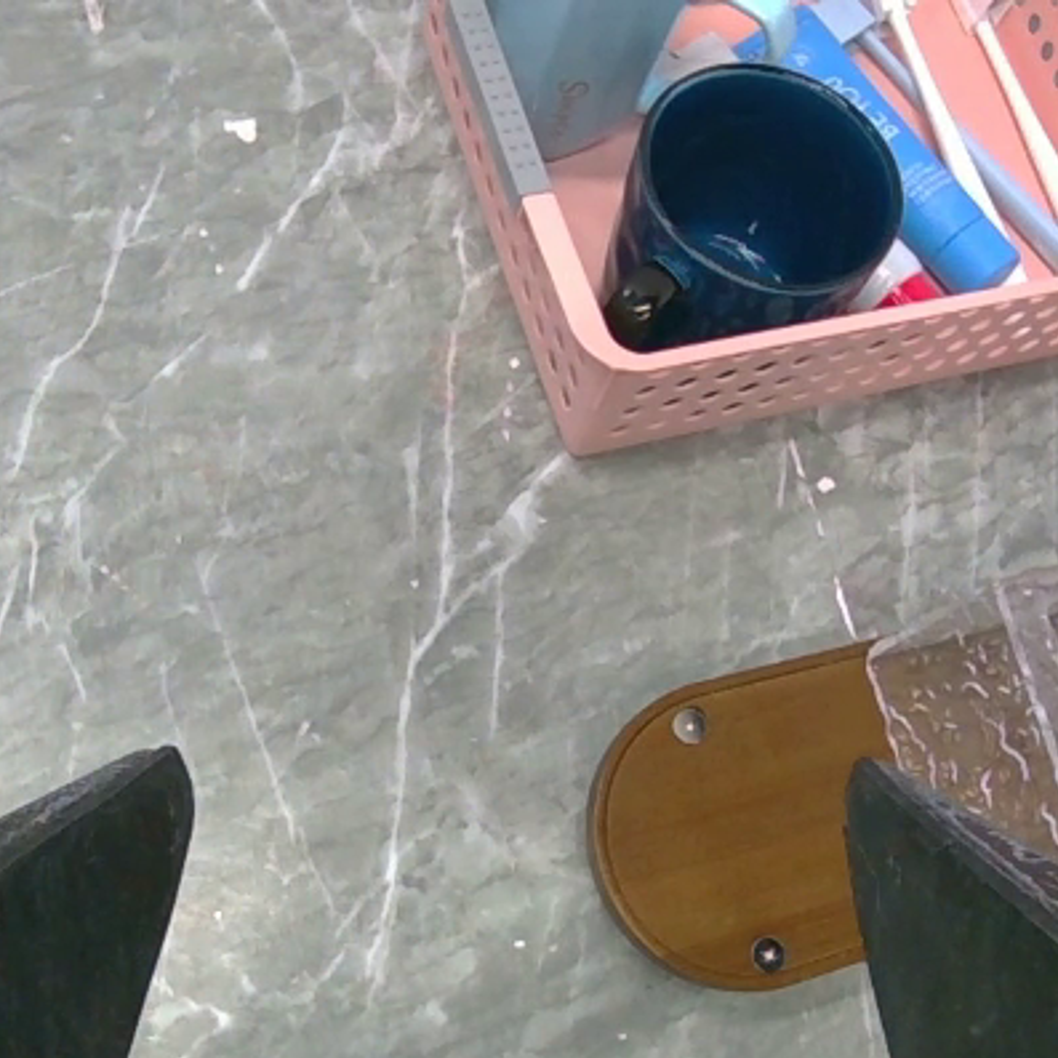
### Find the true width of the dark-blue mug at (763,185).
9.4 centimeters

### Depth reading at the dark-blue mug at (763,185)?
42.1 centimeters

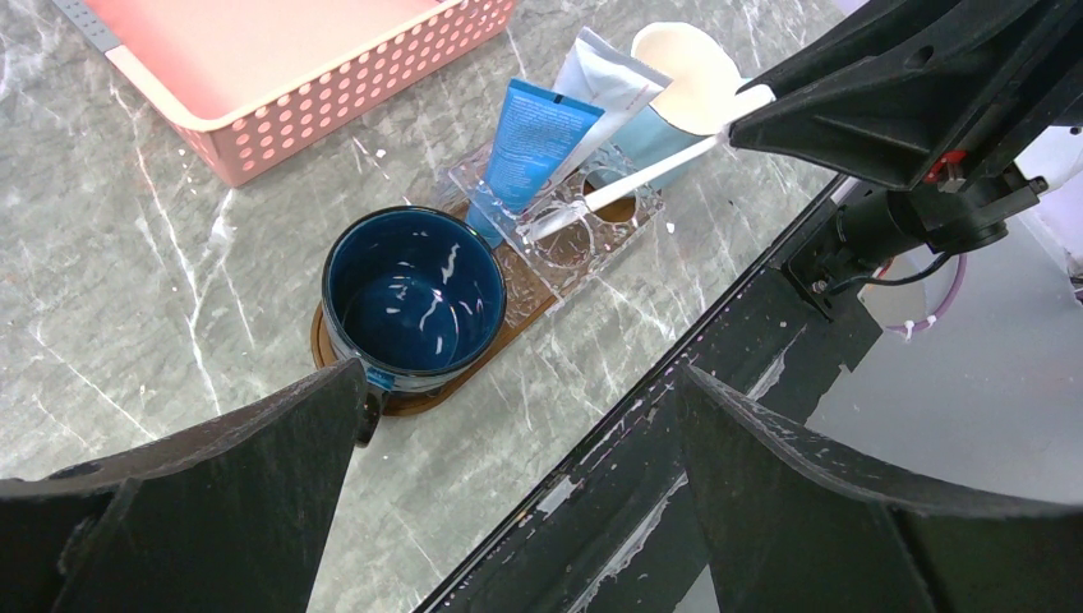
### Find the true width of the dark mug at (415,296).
8.8 centimeters

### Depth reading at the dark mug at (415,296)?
34.1 centimeters

